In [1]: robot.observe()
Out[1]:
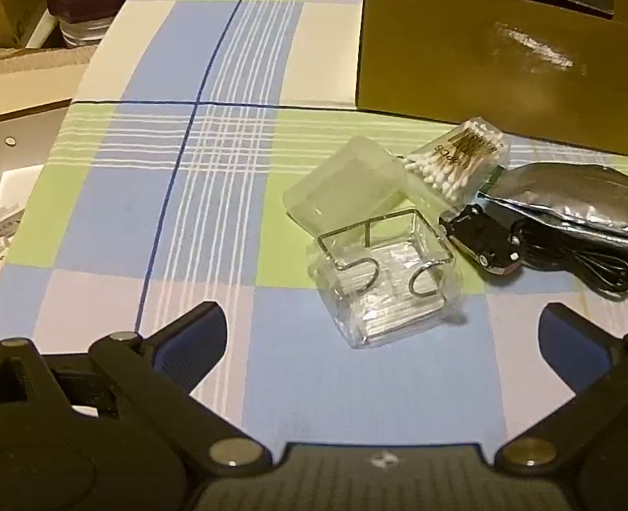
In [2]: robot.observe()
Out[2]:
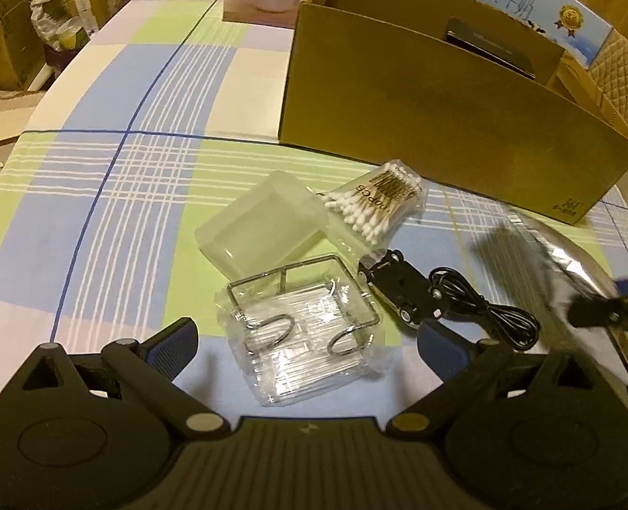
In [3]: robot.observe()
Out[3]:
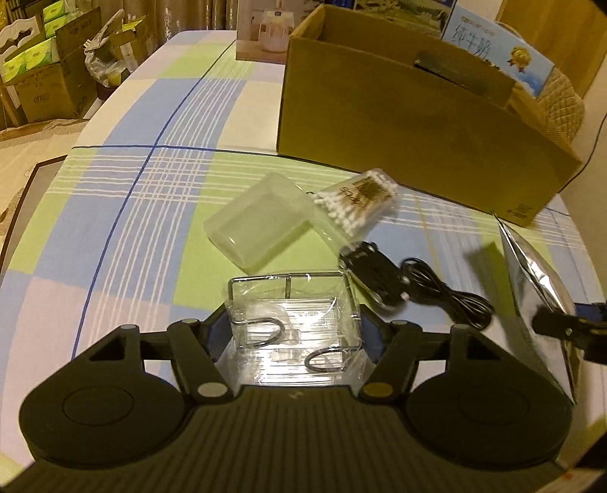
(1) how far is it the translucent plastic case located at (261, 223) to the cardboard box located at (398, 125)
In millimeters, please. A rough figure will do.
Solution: about 148 mm
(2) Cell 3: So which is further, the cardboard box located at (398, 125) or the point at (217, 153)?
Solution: the point at (217, 153)
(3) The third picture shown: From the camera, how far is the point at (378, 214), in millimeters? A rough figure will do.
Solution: about 242 mm
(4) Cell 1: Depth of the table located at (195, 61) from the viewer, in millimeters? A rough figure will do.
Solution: about 440 mm
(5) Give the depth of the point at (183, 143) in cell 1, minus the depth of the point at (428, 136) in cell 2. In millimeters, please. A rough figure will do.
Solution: 127 mm
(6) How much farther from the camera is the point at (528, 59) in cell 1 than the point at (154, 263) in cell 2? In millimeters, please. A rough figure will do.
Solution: 111 mm
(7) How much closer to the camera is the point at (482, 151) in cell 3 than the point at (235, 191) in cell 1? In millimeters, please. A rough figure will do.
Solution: 139 mm
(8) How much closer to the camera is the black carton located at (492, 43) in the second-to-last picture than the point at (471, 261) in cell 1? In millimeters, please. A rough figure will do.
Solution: 107 mm
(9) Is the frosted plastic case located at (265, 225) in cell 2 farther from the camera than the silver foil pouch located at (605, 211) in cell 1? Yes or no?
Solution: no
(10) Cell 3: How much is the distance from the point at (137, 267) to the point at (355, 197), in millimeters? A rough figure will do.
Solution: about 190 mm
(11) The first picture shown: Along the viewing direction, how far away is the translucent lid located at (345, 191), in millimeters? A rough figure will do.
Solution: about 340 mm
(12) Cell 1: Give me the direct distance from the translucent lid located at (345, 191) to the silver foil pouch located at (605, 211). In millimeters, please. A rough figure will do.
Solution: about 176 mm
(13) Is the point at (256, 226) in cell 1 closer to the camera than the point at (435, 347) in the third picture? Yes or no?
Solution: no
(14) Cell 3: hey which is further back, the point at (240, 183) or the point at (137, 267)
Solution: the point at (240, 183)
